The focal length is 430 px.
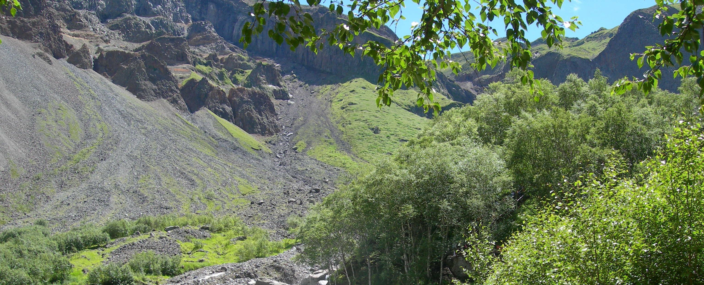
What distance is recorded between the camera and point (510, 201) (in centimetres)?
2995

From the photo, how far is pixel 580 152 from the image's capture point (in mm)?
31469

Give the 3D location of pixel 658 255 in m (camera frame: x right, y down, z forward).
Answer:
(9.27, 3.42, 13.00)

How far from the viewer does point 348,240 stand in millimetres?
40688

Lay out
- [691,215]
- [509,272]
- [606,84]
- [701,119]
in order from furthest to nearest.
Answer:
1. [606,84]
2. [701,119]
3. [509,272]
4. [691,215]

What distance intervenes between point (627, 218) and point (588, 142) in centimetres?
2299

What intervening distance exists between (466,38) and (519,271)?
1248 cm

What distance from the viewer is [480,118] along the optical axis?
2077 inches

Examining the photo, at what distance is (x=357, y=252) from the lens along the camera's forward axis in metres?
39.2

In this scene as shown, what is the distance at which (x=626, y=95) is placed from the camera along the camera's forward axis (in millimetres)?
49812

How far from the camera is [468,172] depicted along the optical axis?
3077 centimetres

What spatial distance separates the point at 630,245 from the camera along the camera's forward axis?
13.5 meters

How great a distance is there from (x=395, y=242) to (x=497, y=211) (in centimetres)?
1011

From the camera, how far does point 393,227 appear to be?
35344 millimetres

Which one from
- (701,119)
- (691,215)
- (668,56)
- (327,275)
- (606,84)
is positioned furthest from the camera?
(606,84)

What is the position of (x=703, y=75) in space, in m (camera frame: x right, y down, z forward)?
(4.70, -0.90, 5.74)

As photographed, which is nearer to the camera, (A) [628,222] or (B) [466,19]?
(B) [466,19]

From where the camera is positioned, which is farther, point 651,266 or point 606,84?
point 606,84

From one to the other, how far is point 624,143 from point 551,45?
33.5m

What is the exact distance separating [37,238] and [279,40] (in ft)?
238

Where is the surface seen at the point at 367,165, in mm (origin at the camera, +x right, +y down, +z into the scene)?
(1446, 2208, 41344)

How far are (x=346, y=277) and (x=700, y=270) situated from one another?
35.6 metres

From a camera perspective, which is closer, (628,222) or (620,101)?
(628,222)
